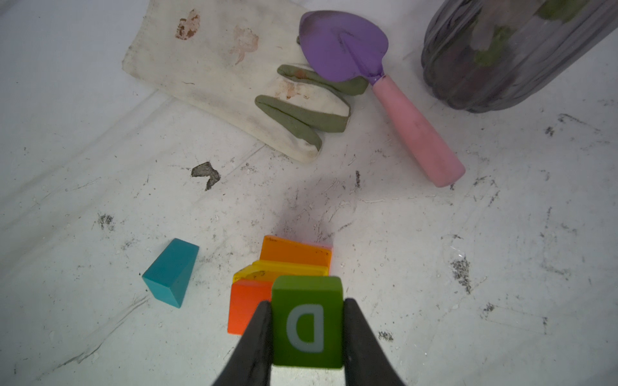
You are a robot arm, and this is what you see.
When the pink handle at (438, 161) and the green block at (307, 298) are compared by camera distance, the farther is the pink handle.
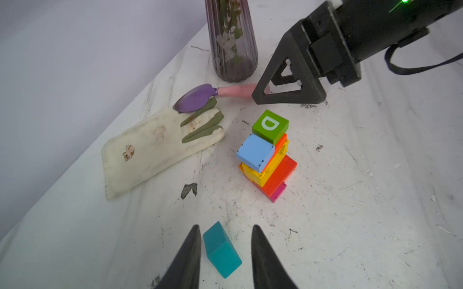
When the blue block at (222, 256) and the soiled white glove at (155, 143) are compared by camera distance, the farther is the soiled white glove.
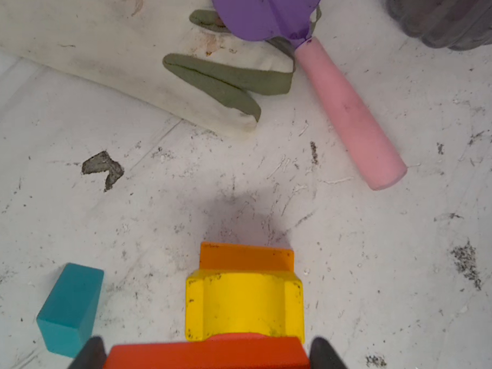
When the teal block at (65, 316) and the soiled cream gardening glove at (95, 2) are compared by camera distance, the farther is the soiled cream gardening glove.
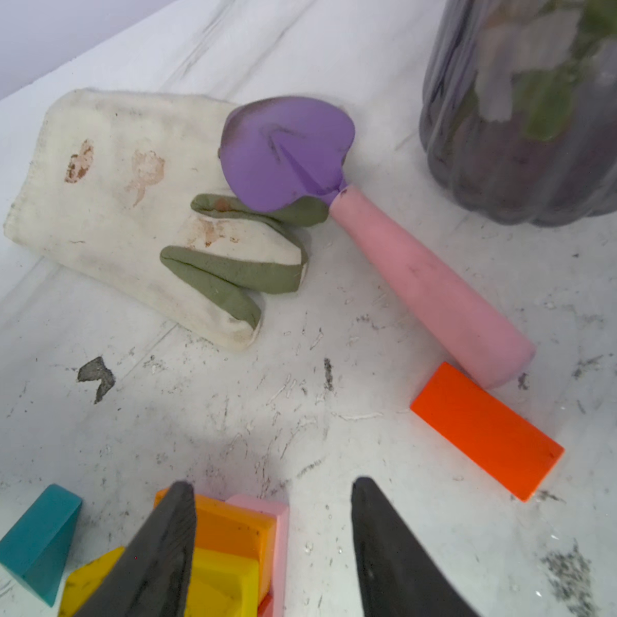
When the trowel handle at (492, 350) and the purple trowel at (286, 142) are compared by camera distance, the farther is the purple trowel.
